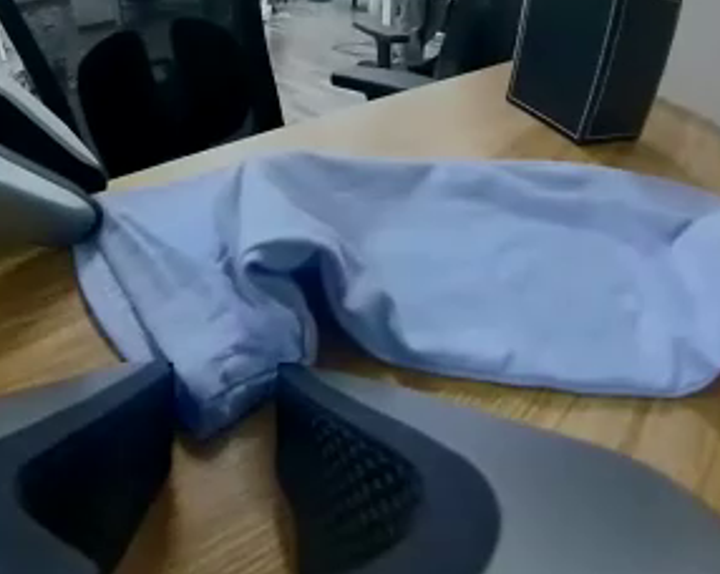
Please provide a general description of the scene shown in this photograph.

A piece of light blue fabric, apparently a garment, lies folded and creased on a wooden tabletop. Dark gripper fingers extend into view from the bottom edge, and another grey and black device touches the fabric at the left. A dark box stands on the table at the upper right, and black chairs are visible in the background.

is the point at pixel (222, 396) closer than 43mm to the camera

nope

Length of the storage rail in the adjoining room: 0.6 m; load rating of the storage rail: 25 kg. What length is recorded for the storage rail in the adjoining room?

The recorded length of the storage rail is 0.6 m.

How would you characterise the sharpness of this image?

The image is rather soft and lacks fine detail.

